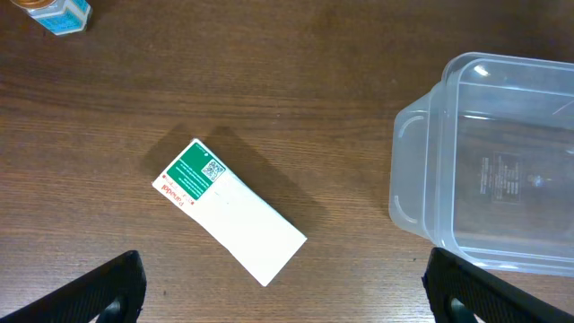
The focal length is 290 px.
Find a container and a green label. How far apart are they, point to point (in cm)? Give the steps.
Container: at (482, 167), depth: about 27.9 cm
Green label: at (195, 170), depth: about 22.9 cm
Offset across the image: about 26.1 cm
Depth offset = 27.9 - 22.9 = 5.0 cm
Total distance = sqrt(offset across the image^2 + depth offset^2) = sqrt(26.1^2 + 5.0^2) = 26.6 cm
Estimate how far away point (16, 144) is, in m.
0.247
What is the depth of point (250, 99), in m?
0.268
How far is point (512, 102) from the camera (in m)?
0.239
